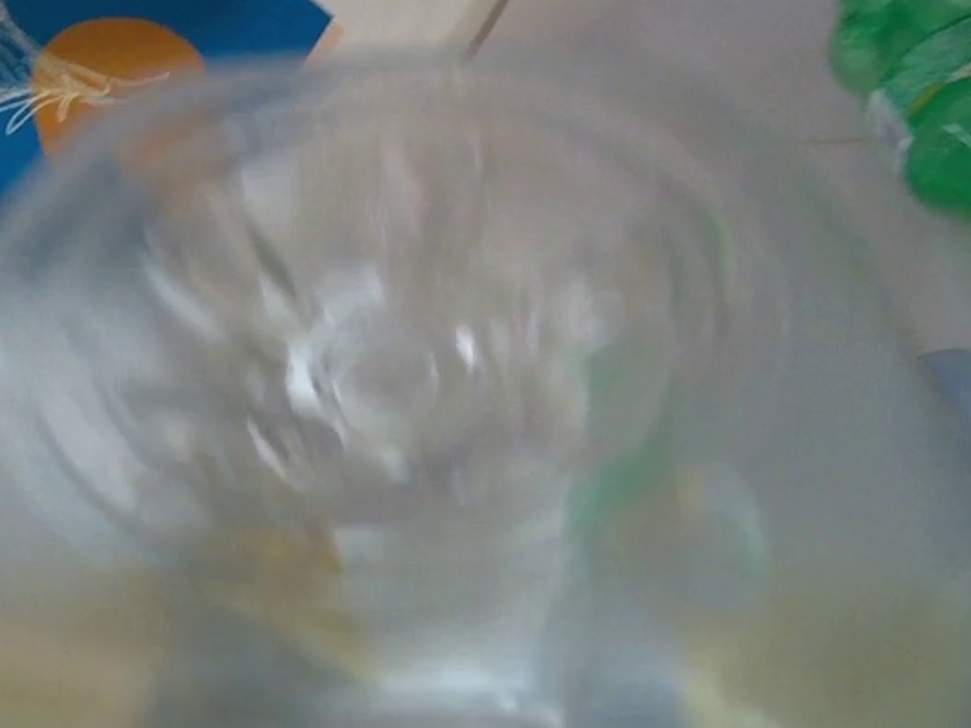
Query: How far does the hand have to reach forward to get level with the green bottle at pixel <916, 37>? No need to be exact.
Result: around 21 centimeters
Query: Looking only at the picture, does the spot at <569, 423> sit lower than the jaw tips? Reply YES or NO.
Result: NO
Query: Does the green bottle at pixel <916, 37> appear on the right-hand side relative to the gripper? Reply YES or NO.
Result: YES
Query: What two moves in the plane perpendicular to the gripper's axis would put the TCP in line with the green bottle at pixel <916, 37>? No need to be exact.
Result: 18 centimeters right and 5 centimeters up
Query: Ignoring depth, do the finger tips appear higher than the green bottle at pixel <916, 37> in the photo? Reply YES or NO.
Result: NO
